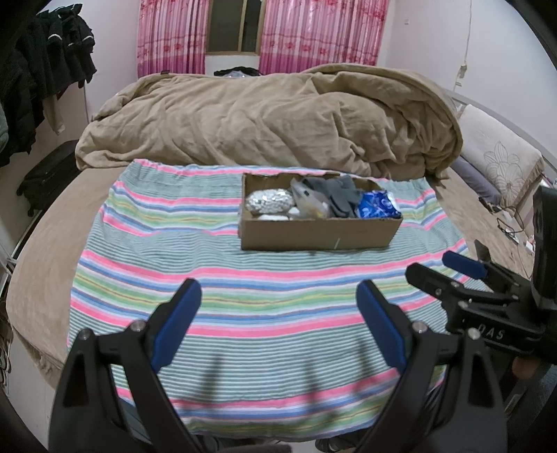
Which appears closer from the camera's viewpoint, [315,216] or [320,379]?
[320,379]

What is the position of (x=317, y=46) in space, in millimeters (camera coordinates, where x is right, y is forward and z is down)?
(501, 1922, -2237)

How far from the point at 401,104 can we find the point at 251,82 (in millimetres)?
491

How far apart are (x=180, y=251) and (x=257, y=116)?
1.224ft

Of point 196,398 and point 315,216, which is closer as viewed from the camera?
point 196,398

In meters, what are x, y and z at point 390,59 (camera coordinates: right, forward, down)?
(1.550, 1.939, -2.288)

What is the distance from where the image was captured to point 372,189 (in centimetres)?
39.5

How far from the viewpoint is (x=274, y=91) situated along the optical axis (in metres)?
0.566

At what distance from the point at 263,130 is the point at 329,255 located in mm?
334

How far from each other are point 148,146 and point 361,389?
2.154 feet

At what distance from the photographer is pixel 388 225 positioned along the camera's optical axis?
301 millimetres

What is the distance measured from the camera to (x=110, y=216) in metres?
0.294

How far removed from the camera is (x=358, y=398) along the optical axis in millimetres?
177

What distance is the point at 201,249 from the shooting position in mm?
297

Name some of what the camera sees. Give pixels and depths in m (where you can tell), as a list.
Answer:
- crumpled tan duvet (272, 118): 0.470 m
- striped towel (244, 289): 0.260 m
- blue pack (378, 206): 0.312 m
- brown cardboard box (320, 233): 0.296 m
- clear plastic packet (312, 206)
- silvery-white beaded bag (270, 200): 0.314 m

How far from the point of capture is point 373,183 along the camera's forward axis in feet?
1.276

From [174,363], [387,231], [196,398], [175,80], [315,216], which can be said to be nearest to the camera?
[196,398]

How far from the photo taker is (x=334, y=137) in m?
0.465
